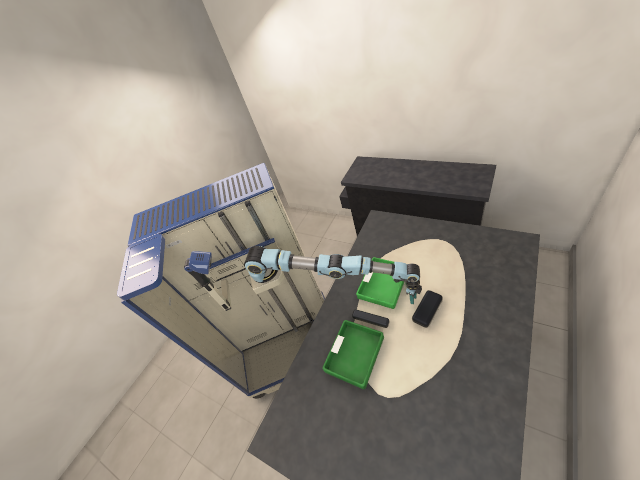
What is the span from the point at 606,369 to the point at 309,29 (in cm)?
259.8

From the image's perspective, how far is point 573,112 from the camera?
1.77 metres

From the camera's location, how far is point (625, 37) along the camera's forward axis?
57.68 inches

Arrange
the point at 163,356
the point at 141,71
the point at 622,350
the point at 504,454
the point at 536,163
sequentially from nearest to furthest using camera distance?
the point at 504,454, the point at 622,350, the point at 536,163, the point at 141,71, the point at 163,356

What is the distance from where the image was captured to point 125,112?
86.37 inches

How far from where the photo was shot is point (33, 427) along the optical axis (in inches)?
81.00

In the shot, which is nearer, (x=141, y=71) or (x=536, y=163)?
(x=536, y=163)

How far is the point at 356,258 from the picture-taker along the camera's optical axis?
4.786 ft

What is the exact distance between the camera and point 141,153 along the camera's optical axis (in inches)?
92.27

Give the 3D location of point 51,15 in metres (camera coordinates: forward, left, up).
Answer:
(1.762, 1.542, 1.289)

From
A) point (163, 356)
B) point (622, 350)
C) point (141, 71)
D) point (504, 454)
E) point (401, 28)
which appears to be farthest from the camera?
point (163, 356)

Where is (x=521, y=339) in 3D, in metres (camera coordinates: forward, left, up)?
(1.406, -0.923, -0.456)

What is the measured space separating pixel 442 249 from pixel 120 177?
2.29 m

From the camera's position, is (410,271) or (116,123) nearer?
(410,271)

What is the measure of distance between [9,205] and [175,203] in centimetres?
101.9

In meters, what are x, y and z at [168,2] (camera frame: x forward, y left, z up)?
(2.313, 1.142, 1.790)

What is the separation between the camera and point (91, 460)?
2288 mm

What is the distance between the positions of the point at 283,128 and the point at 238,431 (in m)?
2.50

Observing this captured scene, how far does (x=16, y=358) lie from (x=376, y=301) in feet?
7.37

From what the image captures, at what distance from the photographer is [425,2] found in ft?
5.59

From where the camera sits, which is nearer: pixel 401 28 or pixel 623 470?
pixel 623 470

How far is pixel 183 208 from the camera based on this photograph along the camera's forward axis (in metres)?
1.57

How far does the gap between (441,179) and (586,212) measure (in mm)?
1088
